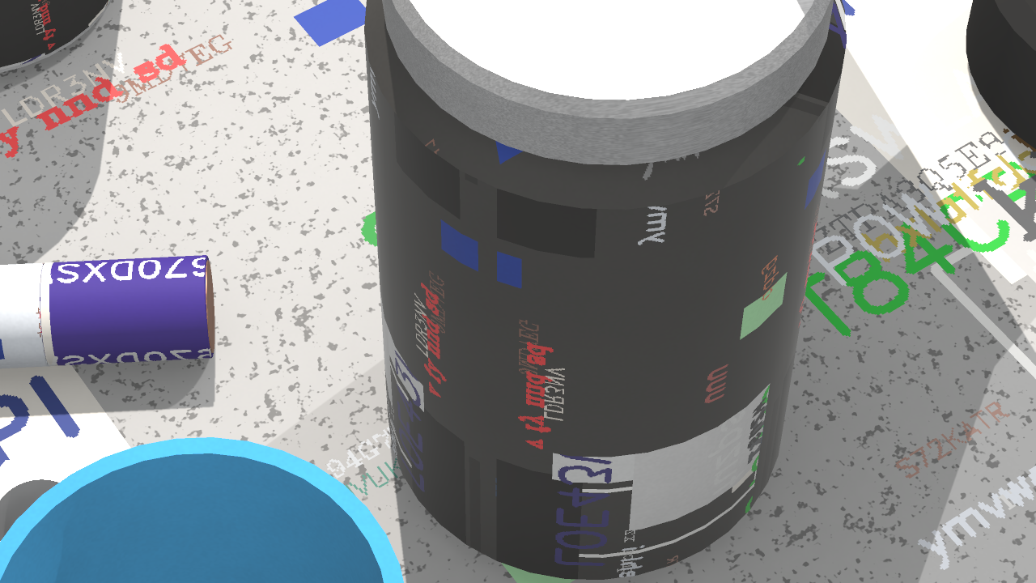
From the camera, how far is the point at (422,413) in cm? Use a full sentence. The camera's distance to the point at (422,413) comes out to 47.1 cm.
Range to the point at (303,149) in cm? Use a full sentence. Measured from the camera, the point at (303,149) is 55.9 cm away.
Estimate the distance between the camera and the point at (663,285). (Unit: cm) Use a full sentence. The point at (663,285) lies at roughly 41.4 cm from the camera.
